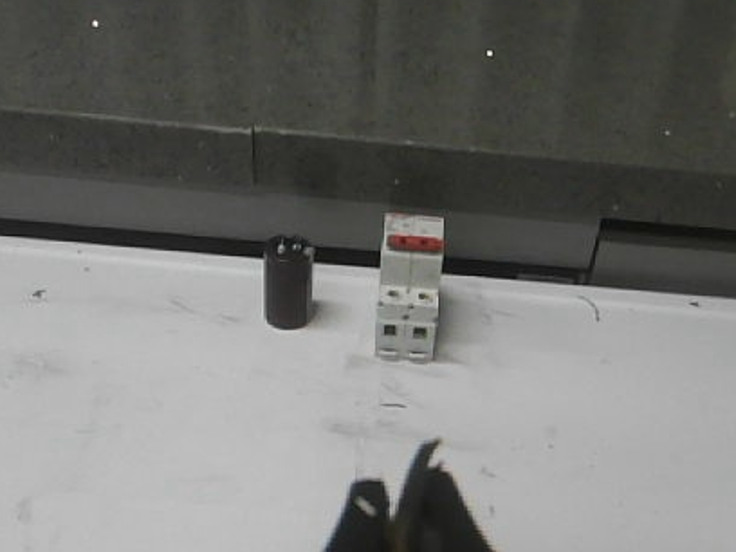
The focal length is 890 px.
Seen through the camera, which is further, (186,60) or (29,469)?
(186,60)

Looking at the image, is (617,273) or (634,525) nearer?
(634,525)

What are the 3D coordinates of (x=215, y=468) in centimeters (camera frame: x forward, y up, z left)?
(45.1, -9.8, 7.7)

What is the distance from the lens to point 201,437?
468 mm

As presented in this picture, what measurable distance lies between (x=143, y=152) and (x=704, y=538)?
0.390 m

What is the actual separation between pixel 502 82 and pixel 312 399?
0.282 m

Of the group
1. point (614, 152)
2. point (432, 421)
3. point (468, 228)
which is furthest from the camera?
point (468, 228)

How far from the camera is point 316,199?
584 mm

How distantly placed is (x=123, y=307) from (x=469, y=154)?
234mm

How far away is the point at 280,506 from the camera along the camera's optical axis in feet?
1.422

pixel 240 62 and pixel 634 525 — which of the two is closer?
pixel 634 525

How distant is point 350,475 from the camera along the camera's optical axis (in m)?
0.452

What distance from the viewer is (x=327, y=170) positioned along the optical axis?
563mm

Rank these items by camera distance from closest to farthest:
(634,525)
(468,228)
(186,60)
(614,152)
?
(634,525), (614,152), (468,228), (186,60)

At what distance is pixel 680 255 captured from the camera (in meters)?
0.591

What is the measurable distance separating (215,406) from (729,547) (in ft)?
0.894

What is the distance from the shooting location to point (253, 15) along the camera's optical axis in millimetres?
719

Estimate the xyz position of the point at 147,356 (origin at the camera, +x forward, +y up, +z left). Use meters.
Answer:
(0.518, -0.047, 0.128)

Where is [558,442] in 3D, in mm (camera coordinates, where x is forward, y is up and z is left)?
(477, -90, -103)

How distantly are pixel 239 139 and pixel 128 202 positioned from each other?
0.103 meters

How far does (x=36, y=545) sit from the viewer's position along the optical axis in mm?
406

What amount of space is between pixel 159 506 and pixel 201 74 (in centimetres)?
30.8

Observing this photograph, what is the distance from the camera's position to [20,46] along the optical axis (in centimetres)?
63.5
